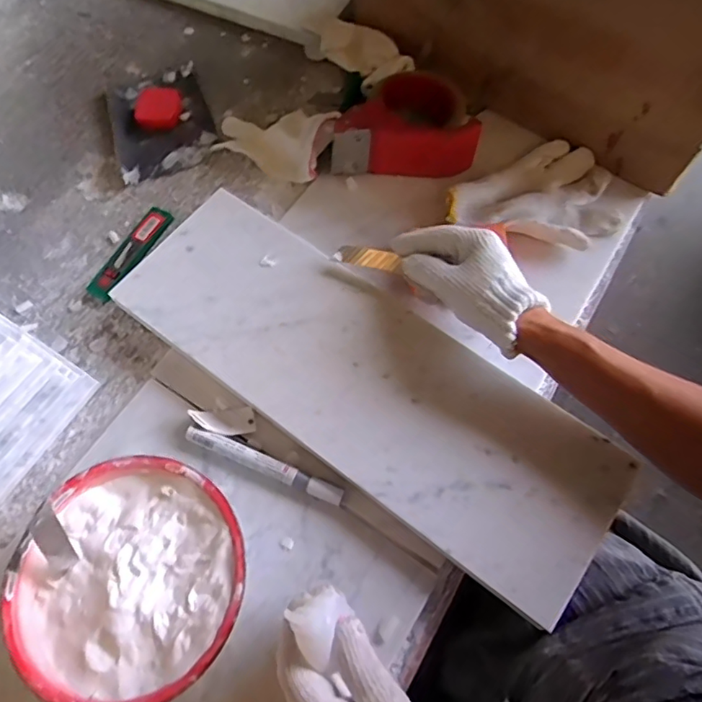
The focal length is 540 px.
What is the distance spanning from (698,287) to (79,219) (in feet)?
4.519

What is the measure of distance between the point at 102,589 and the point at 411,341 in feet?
0.999

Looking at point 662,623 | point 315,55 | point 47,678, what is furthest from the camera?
point 315,55

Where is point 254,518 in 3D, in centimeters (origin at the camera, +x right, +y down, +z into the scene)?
(-8.1, 13.9, 44.5)

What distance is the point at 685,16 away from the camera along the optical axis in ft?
1.362

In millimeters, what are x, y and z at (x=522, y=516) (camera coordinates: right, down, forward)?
(132, 127, 412)

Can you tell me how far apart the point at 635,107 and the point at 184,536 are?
537 mm

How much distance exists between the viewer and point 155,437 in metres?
0.469

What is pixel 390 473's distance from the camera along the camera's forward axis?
0.425 m

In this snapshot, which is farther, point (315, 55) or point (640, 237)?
point (640, 237)

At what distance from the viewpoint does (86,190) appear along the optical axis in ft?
1.961

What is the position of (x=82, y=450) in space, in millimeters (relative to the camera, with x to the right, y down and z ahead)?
(-240, 88, 478)

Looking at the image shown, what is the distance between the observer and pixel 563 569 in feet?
1.292

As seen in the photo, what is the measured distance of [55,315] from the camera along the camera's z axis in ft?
1.753

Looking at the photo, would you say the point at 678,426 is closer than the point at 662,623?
Yes

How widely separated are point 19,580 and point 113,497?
8.1 cm

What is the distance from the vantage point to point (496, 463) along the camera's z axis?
428 millimetres

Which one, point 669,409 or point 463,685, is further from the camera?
point 463,685

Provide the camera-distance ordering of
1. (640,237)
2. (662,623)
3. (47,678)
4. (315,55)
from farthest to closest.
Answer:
(640,237)
(315,55)
(662,623)
(47,678)

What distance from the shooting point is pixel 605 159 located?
574mm

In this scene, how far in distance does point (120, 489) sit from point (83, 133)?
0.439m

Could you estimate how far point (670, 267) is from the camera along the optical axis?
53.39 inches

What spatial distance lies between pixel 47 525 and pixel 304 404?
0.657 feet
